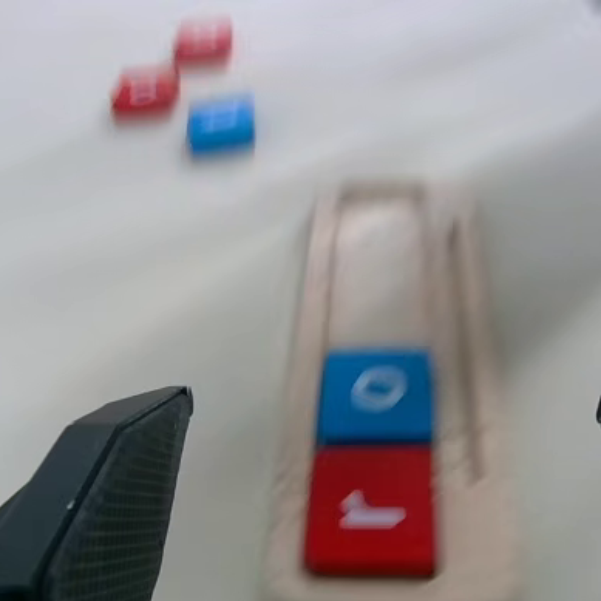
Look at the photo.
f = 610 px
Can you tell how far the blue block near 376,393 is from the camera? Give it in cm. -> That's 16.1 centimeters.
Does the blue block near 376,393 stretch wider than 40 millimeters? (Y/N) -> N
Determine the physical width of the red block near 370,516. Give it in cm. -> Roughly 2.9 centimeters.
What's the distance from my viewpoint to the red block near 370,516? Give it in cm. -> Roughly 14.1 centimeters.
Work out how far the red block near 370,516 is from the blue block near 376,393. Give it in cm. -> Just about 3.5 centimeters.
